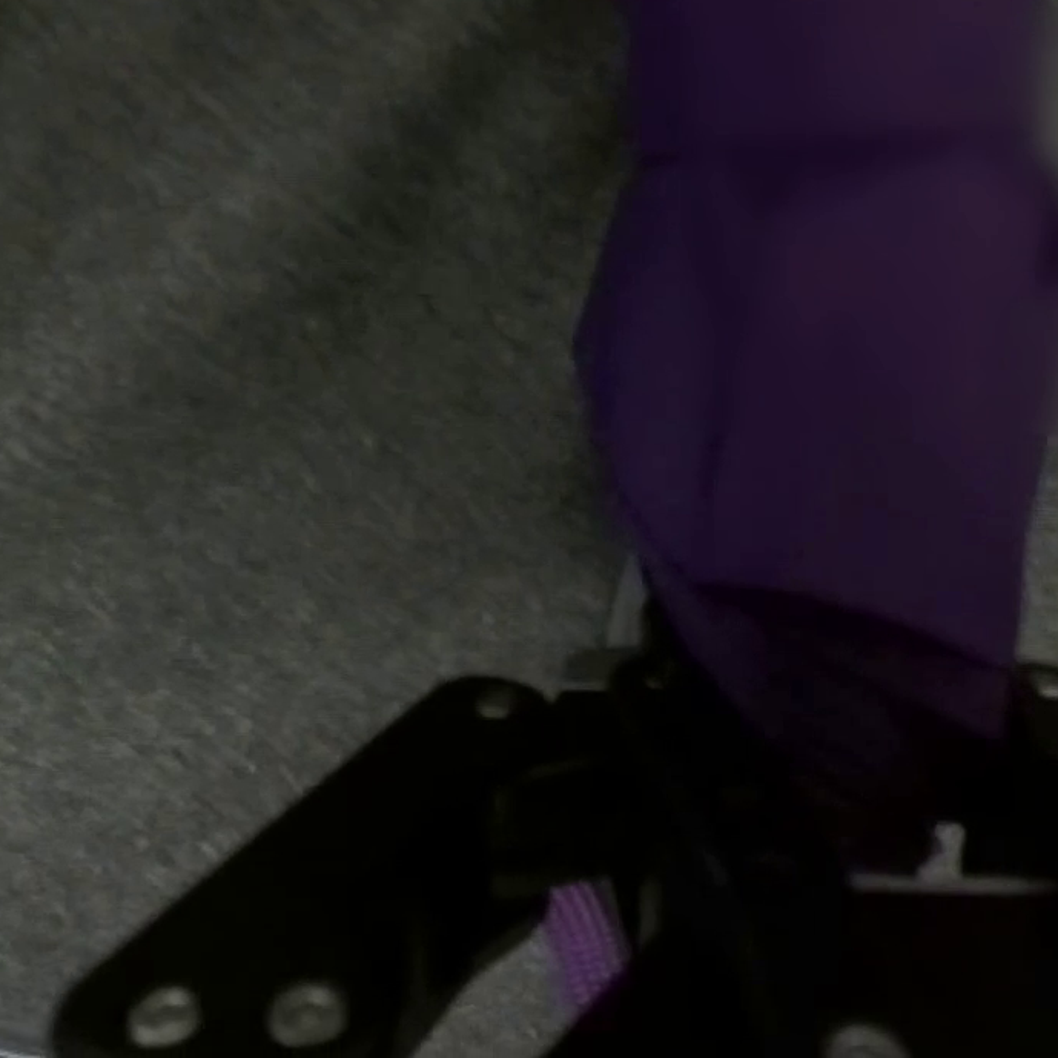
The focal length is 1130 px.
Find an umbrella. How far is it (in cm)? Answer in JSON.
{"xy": [837, 367], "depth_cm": 10.8}
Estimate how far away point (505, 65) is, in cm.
15.0
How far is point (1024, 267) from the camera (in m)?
0.109
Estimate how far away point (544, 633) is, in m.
0.175
